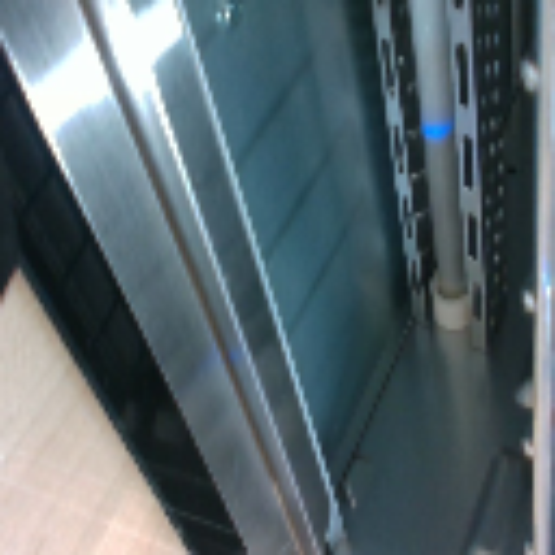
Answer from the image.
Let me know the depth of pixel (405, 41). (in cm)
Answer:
17.7 centimetres
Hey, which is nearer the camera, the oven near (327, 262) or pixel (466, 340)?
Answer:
the oven near (327, 262)
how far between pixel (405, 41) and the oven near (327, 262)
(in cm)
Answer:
6.0 centimetres
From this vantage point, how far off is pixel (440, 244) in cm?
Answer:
20.5 centimetres
